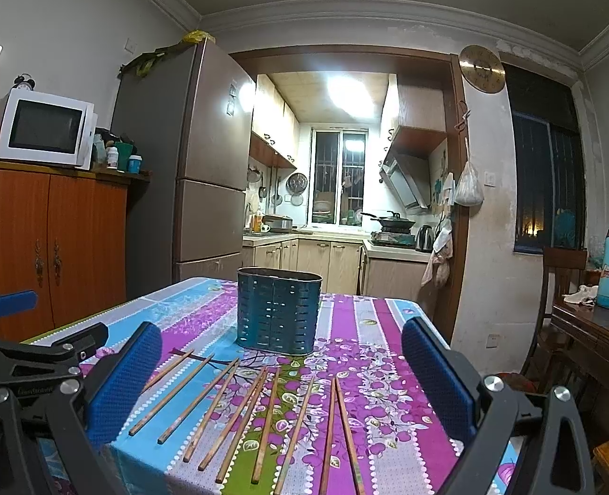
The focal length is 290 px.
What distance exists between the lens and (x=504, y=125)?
1395mm

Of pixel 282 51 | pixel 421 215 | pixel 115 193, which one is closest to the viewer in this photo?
pixel 115 193

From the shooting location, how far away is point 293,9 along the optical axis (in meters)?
1.529

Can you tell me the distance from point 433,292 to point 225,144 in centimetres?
158.8

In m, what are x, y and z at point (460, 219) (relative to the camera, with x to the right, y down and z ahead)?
(0.917, -0.161, 1.519)

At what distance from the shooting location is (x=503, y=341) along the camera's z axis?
1.492 metres

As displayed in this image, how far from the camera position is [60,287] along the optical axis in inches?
29.02

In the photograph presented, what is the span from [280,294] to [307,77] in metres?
2.590

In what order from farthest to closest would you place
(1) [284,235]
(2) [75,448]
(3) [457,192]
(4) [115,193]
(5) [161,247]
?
(1) [284,235] → (3) [457,192] → (5) [161,247] → (4) [115,193] → (2) [75,448]

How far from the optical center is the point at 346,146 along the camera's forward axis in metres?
3.830

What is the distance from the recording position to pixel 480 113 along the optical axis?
1416 millimetres

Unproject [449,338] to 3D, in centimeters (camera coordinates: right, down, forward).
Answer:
(90.5, 55.6, 156.7)

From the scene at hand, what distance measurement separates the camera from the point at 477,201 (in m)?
1.427

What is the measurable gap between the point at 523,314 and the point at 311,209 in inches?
118.41

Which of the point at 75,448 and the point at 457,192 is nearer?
the point at 75,448

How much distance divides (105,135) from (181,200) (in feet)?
1.616

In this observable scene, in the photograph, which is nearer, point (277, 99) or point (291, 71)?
point (291, 71)

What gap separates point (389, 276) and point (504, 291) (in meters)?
0.794

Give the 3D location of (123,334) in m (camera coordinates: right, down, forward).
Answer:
(-0.347, 0.171, 0.463)

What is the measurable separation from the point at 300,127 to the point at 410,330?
4060 mm

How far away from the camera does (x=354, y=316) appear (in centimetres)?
72.3

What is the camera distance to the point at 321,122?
12.252 ft
